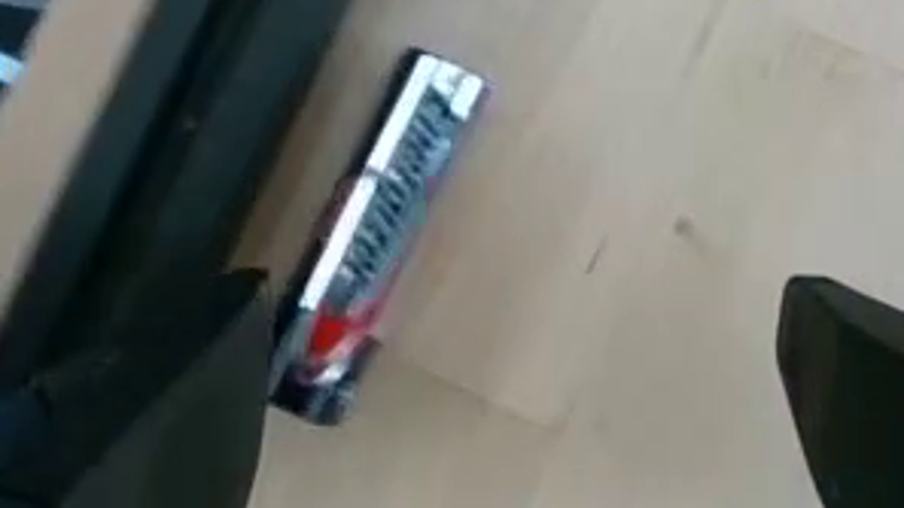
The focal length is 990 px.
Suppose two grippers wait at opposite side edges of the image. Which one, left or right, has the shorter reach to the black frame rail located at 251,50?
Left

If you stood in front of the camera looking at it, would the black frame rail located at 251,50 be on your left?
No

